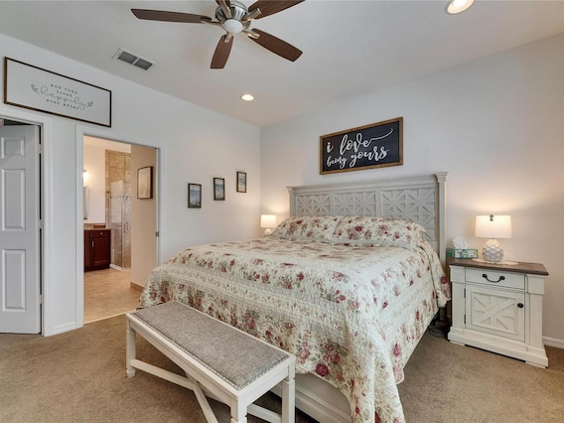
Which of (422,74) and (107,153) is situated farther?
(107,153)

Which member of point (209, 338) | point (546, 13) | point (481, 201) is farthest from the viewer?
point (481, 201)

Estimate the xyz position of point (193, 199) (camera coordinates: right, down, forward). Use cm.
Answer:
(-128, -18, 375)

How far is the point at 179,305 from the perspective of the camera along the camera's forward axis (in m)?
1.98

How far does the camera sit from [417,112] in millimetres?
3120

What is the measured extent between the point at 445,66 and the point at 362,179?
149cm

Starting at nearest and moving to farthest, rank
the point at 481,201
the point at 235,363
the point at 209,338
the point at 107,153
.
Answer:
the point at 235,363
the point at 209,338
the point at 481,201
the point at 107,153

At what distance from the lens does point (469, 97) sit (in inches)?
110

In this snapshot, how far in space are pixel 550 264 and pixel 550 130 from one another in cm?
121

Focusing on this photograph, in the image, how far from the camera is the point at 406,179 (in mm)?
3092

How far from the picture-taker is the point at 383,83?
324 centimetres

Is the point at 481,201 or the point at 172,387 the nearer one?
the point at 172,387

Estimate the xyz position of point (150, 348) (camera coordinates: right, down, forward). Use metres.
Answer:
(-1.16, 1.20, 2.28)

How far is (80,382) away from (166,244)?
1789 mm

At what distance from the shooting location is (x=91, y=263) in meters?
5.27

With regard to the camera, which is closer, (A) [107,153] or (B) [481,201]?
(B) [481,201]

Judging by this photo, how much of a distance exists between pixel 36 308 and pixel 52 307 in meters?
0.14

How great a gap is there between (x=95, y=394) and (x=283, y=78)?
10.9ft

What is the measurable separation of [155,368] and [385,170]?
10.3ft

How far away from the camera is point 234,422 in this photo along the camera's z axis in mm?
1103

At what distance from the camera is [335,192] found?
147 inches

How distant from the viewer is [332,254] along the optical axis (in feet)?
6.94

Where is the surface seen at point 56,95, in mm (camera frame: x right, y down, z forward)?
(-2263, -1159, 2576)
